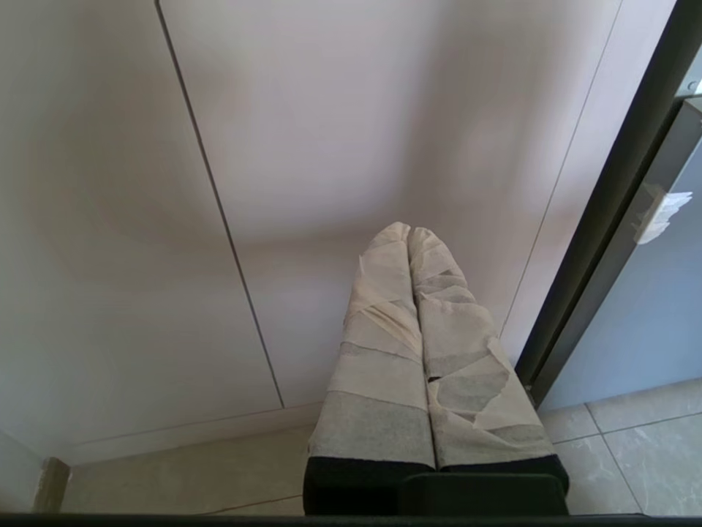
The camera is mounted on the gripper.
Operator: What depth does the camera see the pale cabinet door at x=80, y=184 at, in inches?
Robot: 20.7 in.
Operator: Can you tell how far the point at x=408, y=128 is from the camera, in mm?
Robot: 553 mm.
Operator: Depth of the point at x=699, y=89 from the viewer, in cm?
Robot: 56.9 cm.
